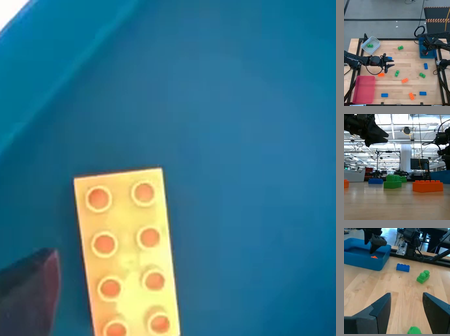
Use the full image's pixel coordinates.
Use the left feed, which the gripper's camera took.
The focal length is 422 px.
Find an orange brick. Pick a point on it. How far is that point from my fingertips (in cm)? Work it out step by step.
Where the fingertips would meet: pixel (200, 263), depth ≈ 10.9 cm
Orange brick: pixel (128, 258), depth ≈ 14.8 cm
Ahead = object depth − fingertip depth = 14.8 − 10.9 = 3.9 cm
Right of the fingertips ≈ -2.2 cm
Down from the fingertips ≈ 0.5 cm
Straight-line distance = √(ahead² + right² + down²) = √(3.9² + (-2.2)² + 0.5²) = 4.5 cm
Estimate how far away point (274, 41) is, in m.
0.176
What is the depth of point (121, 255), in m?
0.148
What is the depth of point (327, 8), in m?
0.180
